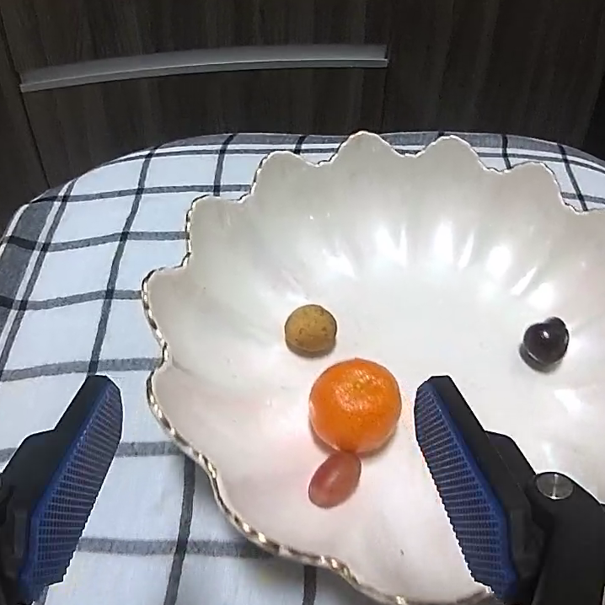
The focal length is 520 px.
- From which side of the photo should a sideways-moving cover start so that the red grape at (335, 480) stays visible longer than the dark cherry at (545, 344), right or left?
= right
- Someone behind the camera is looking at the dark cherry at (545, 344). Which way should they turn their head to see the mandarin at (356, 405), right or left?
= left
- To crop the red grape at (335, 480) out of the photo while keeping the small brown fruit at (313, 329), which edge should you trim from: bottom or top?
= bottom
